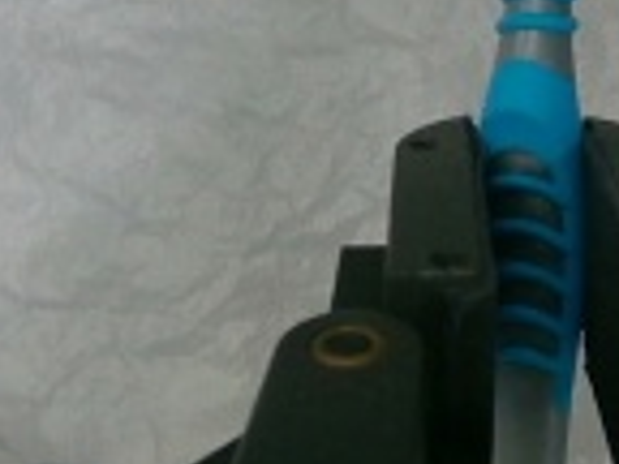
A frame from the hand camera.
more remote of the spot at column 539, row 367 and the spot at column 247, row 393:
the spot at column 247, row 393
viewer distance to the toothbrush at column 530, row 182:
10 centimeters
camera-to-spot at column 311, row 109 distance:
17 centimeters
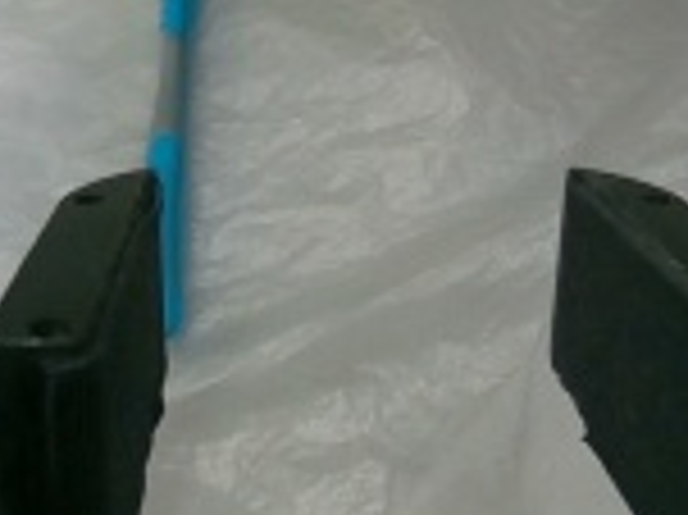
more remote of the spot at column 617, row 284 and the blue toothbrush at column 170, row 61:
the blue toothbrush at column 170, row 61
viewer distance to the spot at column 70, row 6:
25 centimeters
camera-to-spot at column 344, row 47 distance:
24 centimeters
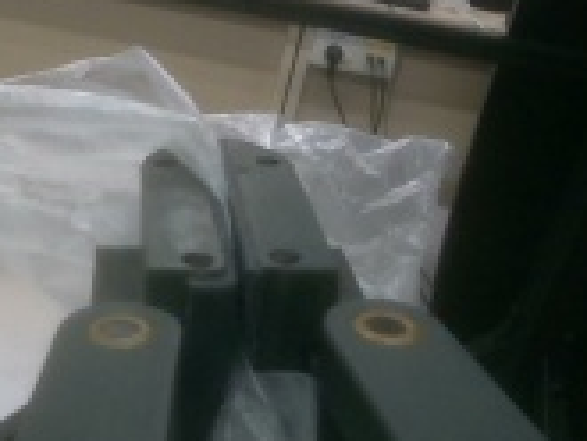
more remote of the spot at column 556, row 37 and the spot at column 168, row 396:
the spot at column 556, row 37
viewer distance to the spot at column 165, row 392:
7 centimeters
camera-to-spot at column 140, row 23 distance:
164 centimeters
